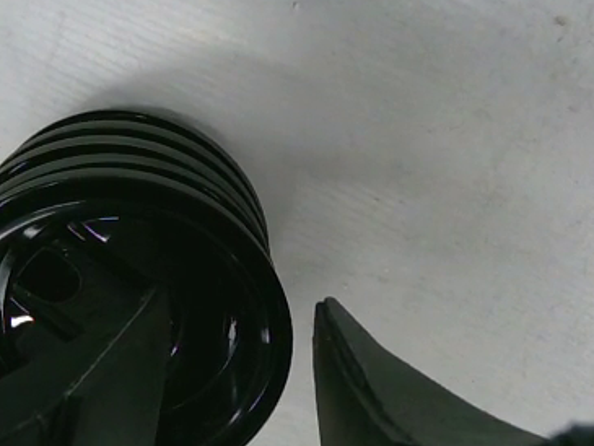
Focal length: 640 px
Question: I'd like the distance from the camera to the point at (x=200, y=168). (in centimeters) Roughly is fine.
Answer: About 17 cm.

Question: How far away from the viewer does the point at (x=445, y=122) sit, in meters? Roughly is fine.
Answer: About 0.20 m.

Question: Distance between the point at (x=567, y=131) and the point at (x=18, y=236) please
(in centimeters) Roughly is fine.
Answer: About 16 cm.

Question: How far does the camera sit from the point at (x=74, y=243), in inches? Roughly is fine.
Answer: About 6 in.

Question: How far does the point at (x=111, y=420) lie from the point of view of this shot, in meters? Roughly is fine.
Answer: About 0.09 m.

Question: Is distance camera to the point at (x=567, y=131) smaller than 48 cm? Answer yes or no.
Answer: Yes.

